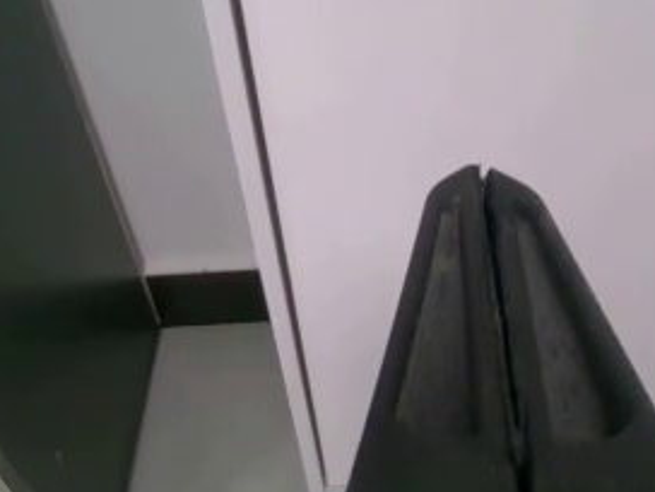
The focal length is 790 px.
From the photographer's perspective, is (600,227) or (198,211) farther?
(198,211)

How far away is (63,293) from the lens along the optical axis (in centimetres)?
55.1

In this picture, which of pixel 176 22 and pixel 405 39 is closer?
pixel 405 39

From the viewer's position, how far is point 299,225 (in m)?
0.33

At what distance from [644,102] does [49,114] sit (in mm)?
404

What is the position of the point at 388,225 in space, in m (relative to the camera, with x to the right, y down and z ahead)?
(0.026, -0.009, 0.327)

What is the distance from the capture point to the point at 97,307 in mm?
606

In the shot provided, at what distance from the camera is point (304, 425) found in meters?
0.43

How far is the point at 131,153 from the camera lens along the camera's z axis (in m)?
0.63

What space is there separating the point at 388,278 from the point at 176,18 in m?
0.29

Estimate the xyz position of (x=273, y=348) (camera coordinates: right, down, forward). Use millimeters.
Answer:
(-46, 92, 719)

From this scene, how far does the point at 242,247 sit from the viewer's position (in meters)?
0.69

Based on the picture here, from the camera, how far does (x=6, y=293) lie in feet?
1.56

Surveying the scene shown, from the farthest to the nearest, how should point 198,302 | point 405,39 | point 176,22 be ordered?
1. point 198,302
2. point 176,22
3. point 405,39

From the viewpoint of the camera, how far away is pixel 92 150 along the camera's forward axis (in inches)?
24.10

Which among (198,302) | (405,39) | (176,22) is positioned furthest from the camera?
(198,302)

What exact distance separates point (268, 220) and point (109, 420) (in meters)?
0.34

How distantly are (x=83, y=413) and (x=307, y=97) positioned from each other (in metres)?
0.37

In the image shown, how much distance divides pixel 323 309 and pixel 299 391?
0.07 meters

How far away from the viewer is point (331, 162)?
0.30 metres

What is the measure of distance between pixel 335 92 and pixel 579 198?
11.0 centimetres

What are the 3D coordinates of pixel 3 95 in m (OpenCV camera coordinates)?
(-0.188, -0.089, 0.483)
